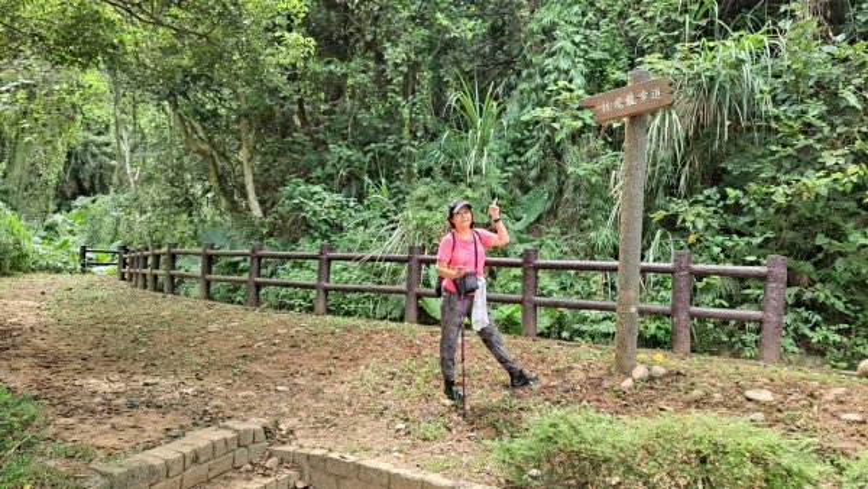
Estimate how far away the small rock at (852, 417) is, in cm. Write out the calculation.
Edge pixels: (839, 416), (865, 418)
Real span: about 16.4 cm
Span in the image = sqrt((865 - 839)^2 + (418 - 416)^2) = 26 px
Focal length: about 580 px
Depth = focal length * real span / span in the image = 580 * 16.4 / 26 = 365.8 cm
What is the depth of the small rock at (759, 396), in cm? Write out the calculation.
Edge pixels: (743, 394), (774, 396)
Real span: about 21.7 cm
Span in the image = sqrt((774 - 743)^2 + (396 - 394)^2) = 31 px
Depth = focal length * real span / span in the image = 580 * 21.7 / 31 = 406.0 cm
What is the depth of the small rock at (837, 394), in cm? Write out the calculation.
Edge pixels: (823, 396), (848, 391)
Real span: about 18.2 cm
Span in the image = sqrt((848 - 823)^2 + (396 - 391)^2) = 25 px
Depth = focal length * real span / span in the image = 580 * 18.2 / 25 = 422.2 cm
